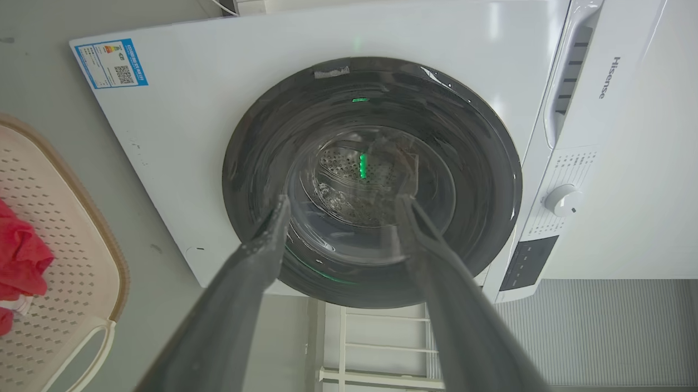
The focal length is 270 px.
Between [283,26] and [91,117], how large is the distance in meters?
0.41

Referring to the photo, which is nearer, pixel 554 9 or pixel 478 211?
pixel 554 9

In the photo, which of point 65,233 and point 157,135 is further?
point 157,135

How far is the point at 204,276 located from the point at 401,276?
20.47 inches

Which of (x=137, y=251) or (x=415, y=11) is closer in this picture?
(x=415, y=11)

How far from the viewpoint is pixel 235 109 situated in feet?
1.42

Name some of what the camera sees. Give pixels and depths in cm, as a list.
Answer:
- basket (77, 228): 34.6 cm

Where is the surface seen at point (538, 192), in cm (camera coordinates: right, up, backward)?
(34.3, 0.6, -48.9)

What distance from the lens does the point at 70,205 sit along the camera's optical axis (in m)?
0.33

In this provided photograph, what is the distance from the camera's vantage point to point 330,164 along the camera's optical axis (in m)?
0.51

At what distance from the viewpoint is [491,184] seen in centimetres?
43.4

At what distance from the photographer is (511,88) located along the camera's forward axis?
37.1 cm

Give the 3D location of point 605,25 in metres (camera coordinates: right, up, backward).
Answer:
(0.327, 0.217, -0.320)

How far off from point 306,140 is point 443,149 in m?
0.21

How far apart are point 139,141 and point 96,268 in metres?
0.24

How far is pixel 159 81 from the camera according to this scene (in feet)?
1.39

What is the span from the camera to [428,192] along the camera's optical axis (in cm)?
50.4

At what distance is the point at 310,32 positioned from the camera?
354 millimetres
